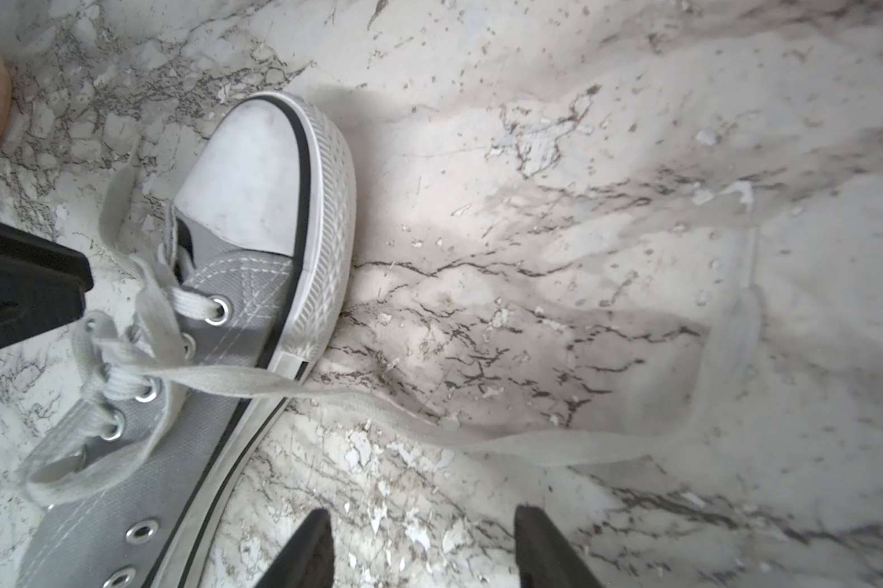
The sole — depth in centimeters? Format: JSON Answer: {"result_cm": 13.6}
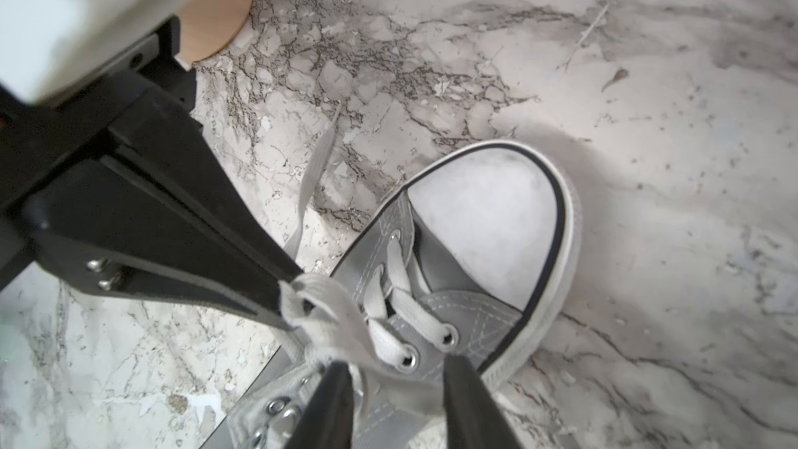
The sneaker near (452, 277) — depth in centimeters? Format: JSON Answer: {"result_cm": 13.7}
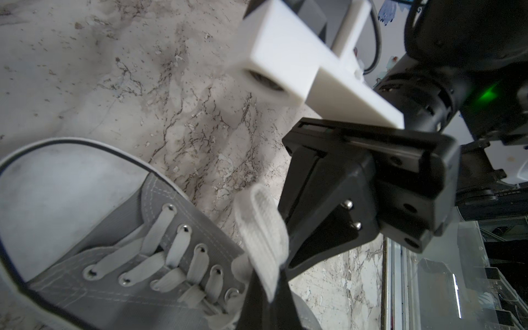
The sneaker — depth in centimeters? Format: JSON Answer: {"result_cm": 9.9}
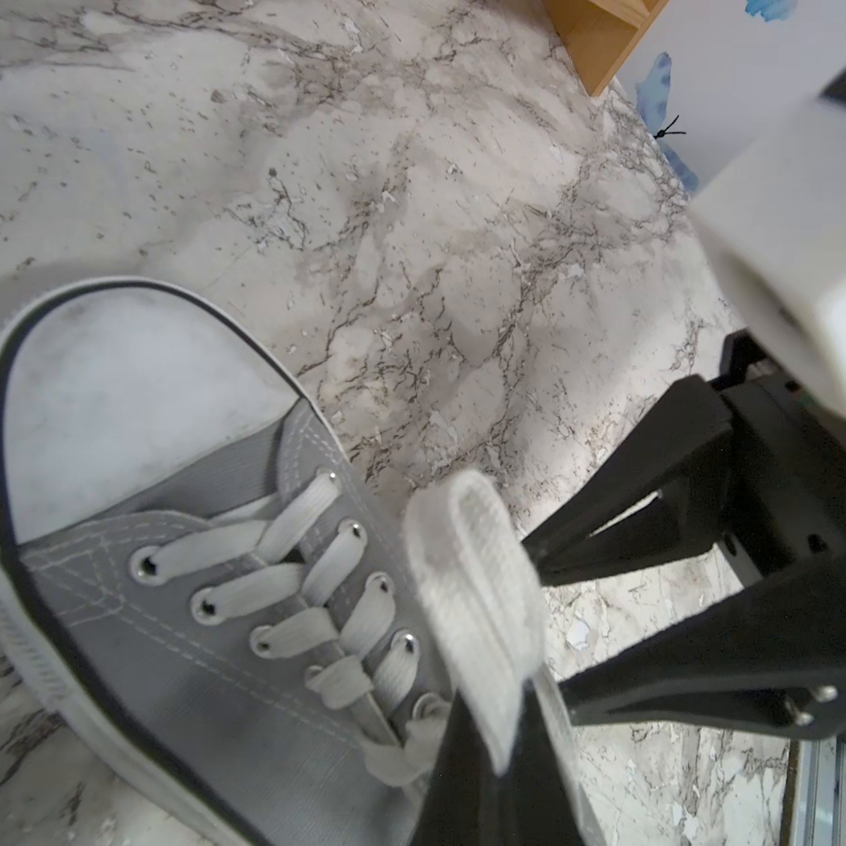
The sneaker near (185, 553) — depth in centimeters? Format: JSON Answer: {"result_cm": 11.2}
